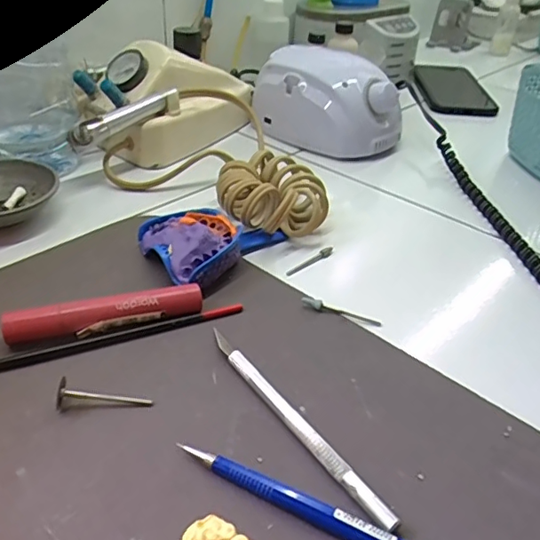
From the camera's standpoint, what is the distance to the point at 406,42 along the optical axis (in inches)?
26.30

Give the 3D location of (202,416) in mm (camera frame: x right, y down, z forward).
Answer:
(-32, 70, 256)

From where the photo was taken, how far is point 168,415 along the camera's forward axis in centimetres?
25.6

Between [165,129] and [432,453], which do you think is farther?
[165,129]

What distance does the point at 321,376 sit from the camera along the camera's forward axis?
10.99 inches

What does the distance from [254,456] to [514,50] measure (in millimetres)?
918

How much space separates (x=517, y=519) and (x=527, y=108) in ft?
1.276

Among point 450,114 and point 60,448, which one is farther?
point 450,114

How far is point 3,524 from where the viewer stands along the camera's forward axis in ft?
0.686

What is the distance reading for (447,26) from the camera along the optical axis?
885mm

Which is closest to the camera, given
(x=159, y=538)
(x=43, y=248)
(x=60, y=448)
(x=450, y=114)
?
(x=159, y=538)

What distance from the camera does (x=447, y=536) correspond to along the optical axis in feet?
0.701

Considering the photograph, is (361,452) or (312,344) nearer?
(361,452)

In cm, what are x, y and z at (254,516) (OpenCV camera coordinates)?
(-0.6, 10.0, 21.7)

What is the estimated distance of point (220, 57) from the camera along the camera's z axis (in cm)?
63.6

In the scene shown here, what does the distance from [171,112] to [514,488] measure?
15.23 inches

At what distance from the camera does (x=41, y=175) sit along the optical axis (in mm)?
420

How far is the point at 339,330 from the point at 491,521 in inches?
4.92

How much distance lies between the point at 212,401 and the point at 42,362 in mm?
92

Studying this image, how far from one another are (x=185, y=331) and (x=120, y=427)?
69 millimetres

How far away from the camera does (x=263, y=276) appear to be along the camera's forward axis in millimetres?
352

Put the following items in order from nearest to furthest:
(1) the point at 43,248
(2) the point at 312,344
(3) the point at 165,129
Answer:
(2) the point at 312,344 < (1) the point at 43,248 < (3) the point at 165,129

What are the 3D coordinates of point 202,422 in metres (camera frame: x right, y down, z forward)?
(-0.032, 0.072, 0.253)
